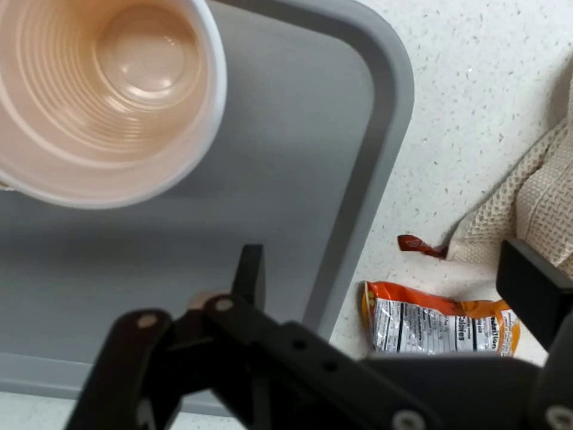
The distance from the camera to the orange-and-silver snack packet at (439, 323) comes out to 292 mm.
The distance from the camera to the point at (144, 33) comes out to 242 mm.
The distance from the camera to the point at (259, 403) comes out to 100 mm.
